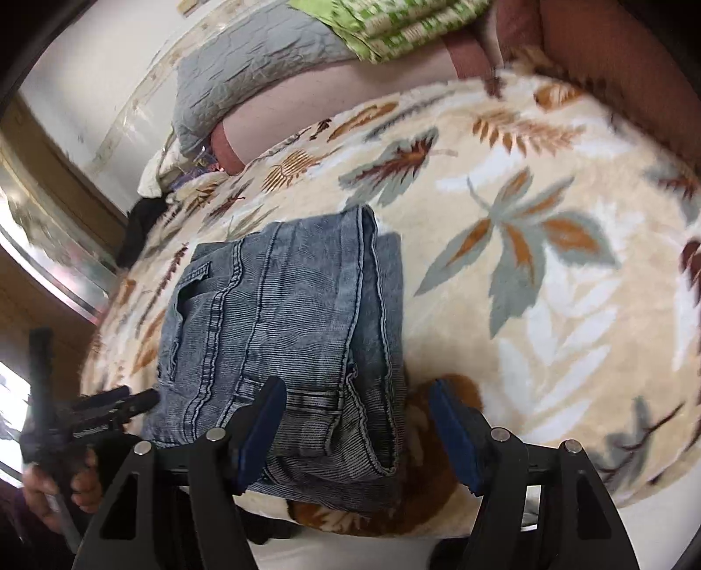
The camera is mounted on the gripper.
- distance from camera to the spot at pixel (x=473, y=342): 6 inches.
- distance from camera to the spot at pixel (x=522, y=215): 7 inches.
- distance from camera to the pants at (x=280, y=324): 7 inches.
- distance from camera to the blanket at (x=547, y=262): 6 inches.
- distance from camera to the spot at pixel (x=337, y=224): 8 inches.
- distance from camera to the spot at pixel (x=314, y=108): 21 inches.
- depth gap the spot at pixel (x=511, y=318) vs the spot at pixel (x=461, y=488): 1 inch.
